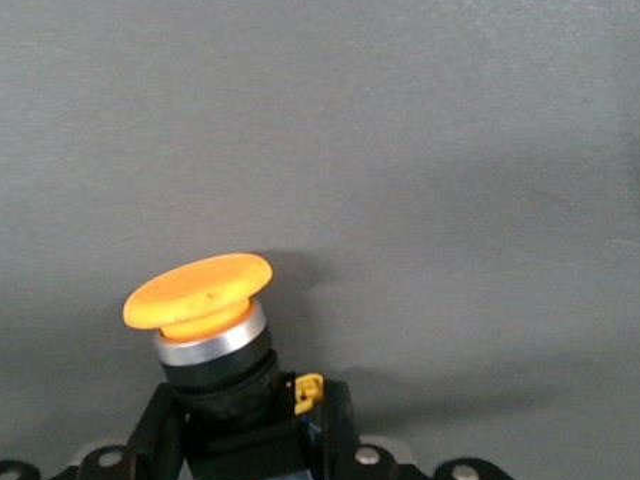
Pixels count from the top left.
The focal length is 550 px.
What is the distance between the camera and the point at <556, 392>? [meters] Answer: about 0.175m
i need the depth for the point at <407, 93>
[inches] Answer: about 6.2in
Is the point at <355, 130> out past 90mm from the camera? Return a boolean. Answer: true
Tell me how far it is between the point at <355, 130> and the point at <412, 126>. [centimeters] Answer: about 1.6cm
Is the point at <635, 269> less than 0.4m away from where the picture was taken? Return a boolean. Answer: true
